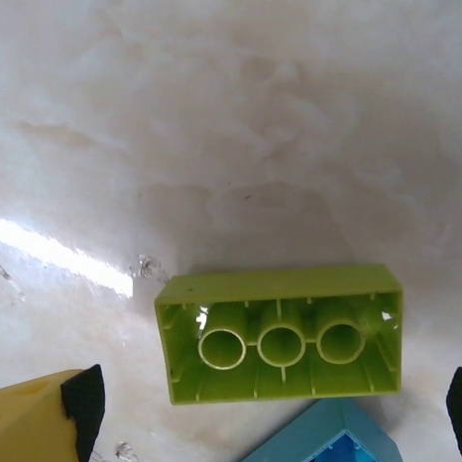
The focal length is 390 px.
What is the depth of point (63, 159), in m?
0.113
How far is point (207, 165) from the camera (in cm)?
11.3
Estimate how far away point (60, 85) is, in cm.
10.8
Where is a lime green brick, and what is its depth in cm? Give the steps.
Position in the image: (312, 332)
Edge pixels: (161, 340), (401, 328)
Apparent span = √((401 - 161)² + (340 - 328)²) = 240 px
True span ≈ 6.3 cm
Distance from the camera = focal length × true span / apparent span = 390 × 6.3 / 240 = 10.2 cm
